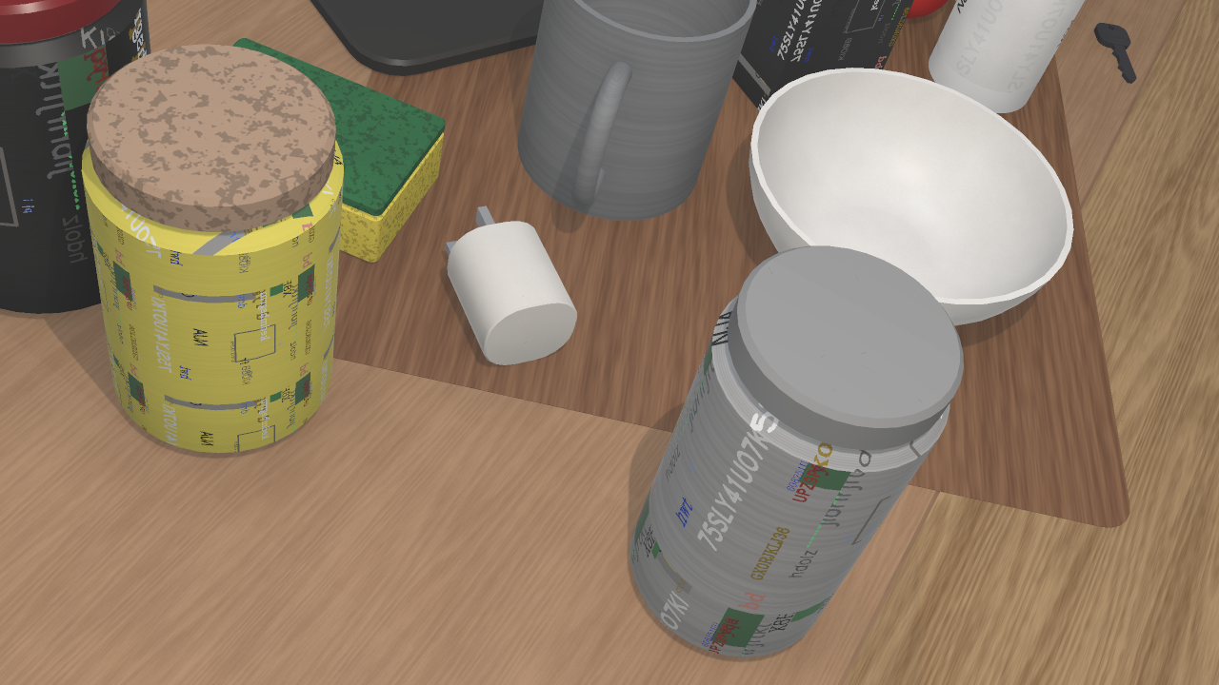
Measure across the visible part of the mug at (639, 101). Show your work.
Real size ≈ 8.6 cm
Endpoints: (528, 80), (717, 116)
Apparent size = sqrt((717 - 528)^2 + (116 - 80)^2) = 192 px
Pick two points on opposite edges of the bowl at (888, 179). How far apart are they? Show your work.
Real size ≈ 15.1 cm
Endpoints: (755, 124), (1066, 254)
Apparent size = sqrt((1066 - 755)^2 + (254 - 124)^2) = 337 px
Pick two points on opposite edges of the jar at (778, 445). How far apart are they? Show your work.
Real size ≈ 7.3 cm
Endpoints: (691, 387), (885, 516)
Apparent size = sqrt((885 - 691)^2 + (516 - 387)^2) = 233 px
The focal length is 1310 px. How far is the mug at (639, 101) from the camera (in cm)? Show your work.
Depth = focal length * real size / apparent size = 1310 * 8.6 / 192 = 58.7 cm
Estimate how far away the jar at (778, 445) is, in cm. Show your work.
Depth = focal length * real size / apparent size = 1310 * 7.3 / 233 = 41.0 cm
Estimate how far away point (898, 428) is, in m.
0.375
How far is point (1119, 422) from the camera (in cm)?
172.7
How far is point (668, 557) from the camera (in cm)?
45.5
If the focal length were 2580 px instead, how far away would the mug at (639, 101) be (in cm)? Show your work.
Depth = focal length * real size / apparent size = 2580 * 8.6 / 192 = 115.6 cm
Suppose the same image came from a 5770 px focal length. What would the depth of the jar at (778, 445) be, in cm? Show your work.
Depth = focal length * real size / apparent size = 5770 * 7.3 / 233 = 180.8 cm
